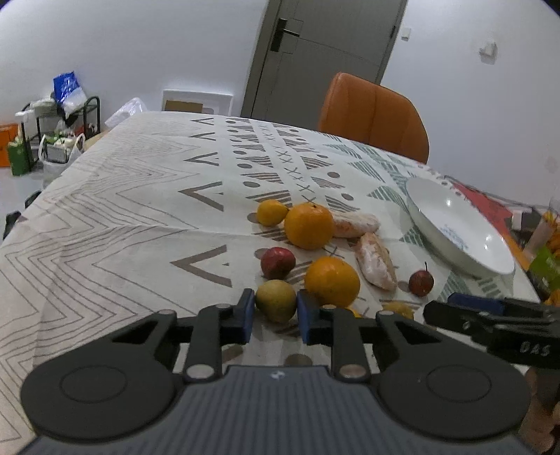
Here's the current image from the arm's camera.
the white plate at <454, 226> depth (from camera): 0.346 m.
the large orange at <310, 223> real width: 0.043 m.
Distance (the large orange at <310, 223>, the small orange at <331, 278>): 0.060 m.
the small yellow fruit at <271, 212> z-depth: 0.229 m.
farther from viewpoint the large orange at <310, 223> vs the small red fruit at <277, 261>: The large orange.
